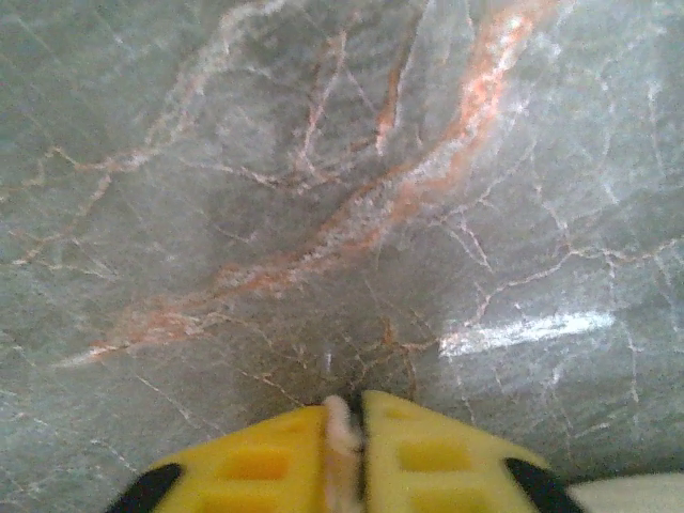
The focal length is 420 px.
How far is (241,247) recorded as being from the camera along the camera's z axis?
7.9cm

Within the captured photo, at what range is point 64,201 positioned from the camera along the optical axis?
2.95 inches

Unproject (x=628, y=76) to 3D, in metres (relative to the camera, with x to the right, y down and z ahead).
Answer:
(0.047, -0.029, 0.068)

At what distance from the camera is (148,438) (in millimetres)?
97

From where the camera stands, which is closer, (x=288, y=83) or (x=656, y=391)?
(x=288, y=83)

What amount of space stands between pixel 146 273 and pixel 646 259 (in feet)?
0.315

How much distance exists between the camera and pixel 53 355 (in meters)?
0.088

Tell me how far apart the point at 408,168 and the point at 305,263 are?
0.085 feet

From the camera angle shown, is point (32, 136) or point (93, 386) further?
point (93, 386)

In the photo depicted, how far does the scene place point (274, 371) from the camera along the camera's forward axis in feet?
0.294

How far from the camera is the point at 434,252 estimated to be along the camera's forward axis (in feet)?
0.261

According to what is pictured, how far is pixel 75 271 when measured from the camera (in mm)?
80

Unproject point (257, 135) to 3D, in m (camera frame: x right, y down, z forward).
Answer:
(-0.013, -0.021, 0.071)

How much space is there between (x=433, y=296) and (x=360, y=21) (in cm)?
5.0

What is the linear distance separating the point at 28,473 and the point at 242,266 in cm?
7.9

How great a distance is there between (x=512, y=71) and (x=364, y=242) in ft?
0.123

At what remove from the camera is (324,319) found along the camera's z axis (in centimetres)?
8.5

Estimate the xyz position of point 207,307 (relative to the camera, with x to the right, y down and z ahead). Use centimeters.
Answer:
(-2.6, 1.0, 8.3)

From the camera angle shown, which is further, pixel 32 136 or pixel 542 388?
pixel 542 388

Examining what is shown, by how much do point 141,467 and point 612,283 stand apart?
11.2 centimetres

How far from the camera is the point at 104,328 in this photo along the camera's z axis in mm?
85
